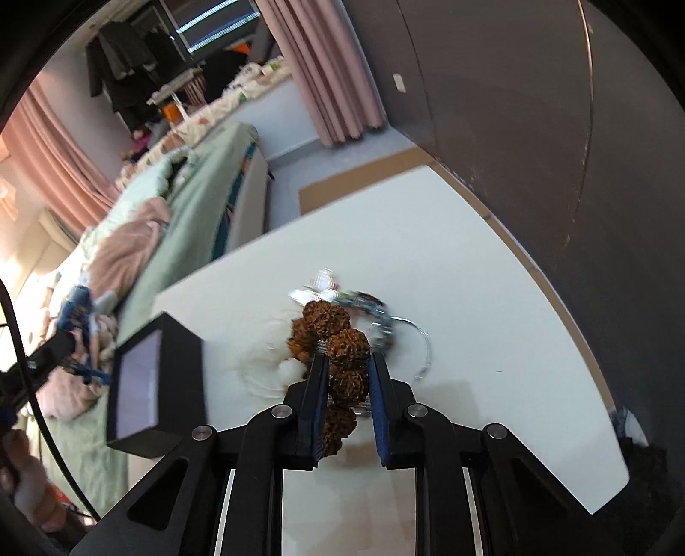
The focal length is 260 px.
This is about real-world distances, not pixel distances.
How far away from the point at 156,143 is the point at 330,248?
2.26 metres

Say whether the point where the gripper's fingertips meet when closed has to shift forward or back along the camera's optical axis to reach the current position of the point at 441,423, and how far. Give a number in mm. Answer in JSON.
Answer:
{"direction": "back", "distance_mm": 59}

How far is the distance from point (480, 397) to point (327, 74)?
61.17 inches

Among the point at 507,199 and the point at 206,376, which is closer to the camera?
the point at 206,376

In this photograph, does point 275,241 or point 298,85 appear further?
point 298,85

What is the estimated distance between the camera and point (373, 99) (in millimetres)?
1240

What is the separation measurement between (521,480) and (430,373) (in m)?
0.11

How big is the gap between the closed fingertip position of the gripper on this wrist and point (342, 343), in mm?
18

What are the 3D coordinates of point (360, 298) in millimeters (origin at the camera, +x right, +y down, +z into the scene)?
(11, 3, 197)

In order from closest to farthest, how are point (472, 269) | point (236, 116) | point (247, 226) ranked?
point (472, 269) < point (247, 226) < point (236, 116)

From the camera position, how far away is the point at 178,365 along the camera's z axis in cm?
19.2

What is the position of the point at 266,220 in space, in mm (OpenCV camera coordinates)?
(-378, -352, 1183)

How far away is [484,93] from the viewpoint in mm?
471

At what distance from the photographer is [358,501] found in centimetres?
12.2

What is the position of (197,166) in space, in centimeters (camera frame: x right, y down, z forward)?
(-56.8, -48.9, 80.7)

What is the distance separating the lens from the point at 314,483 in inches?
5.36

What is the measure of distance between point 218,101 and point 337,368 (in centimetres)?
178.3

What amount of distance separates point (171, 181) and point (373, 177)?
862 millimetres

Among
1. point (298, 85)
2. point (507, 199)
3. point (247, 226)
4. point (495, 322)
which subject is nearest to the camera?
point (495, 322)

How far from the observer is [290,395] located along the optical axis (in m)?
0.09

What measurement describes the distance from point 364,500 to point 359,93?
1670mm

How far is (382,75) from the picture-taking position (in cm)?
105.8

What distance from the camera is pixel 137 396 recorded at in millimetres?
190

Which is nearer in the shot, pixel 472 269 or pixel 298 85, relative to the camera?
pixel 472 269

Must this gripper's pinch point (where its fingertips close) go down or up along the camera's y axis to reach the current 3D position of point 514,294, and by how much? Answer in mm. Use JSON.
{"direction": "up", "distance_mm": 36}

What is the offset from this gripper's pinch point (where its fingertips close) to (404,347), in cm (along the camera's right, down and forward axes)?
(3.8, -0.1, 4.2)

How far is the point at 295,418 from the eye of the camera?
7.5 centimetres
